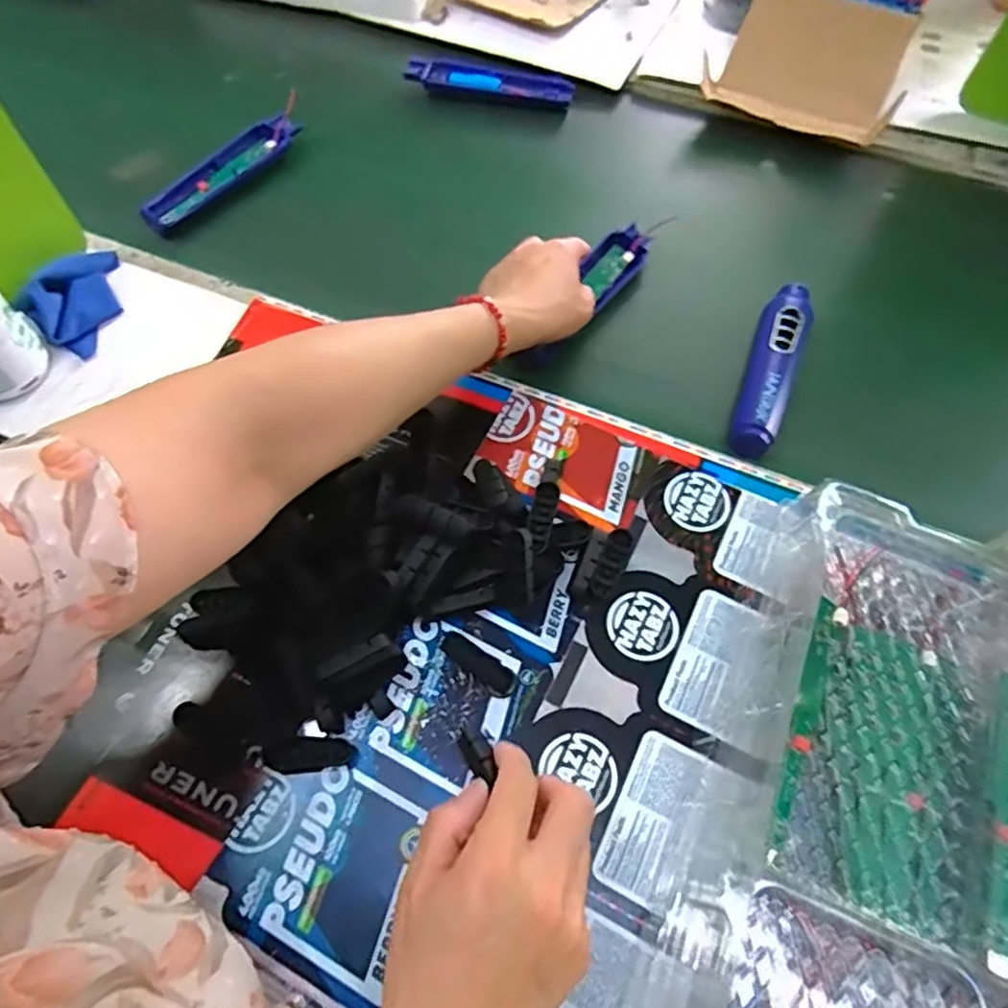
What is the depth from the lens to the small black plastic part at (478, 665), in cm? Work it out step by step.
Opposite edges: (443, 638), (513, 689)
Actual size parallel to the image plane: about 5.1 cm
Size in pixels = sqrt((513 - 443)^2 + (689 - 638)^2) = 87 px
Focal length: about 650 px
Depth = focal length * actual size / size in pixels = 650 * 5.1 / 87 = 38.1 cm
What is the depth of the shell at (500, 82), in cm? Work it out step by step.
Opposite edges: (403, 72), (574, 94)
Actual size parallel to the image plane: about 17.8 cm
Size in pixels = sqrt((574 - 403)^2 + (94 - 72)^2) = 172 px
Depth = focal length * actual size / size in pixels = 650 * 17.8 / 172 = 67.3 cm
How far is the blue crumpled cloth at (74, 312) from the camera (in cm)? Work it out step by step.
Opposite edges: (82, 251), (83, 360)
Actual size parallel to the image plane: about 8.5 cm
Size in pixels = sqrt((83 - 82)^2 + (360 - 251)^2) = 109 px
Depth = focal length * actual size / size in pixels = 650 * 8.5 / 109 = 50.7 cm
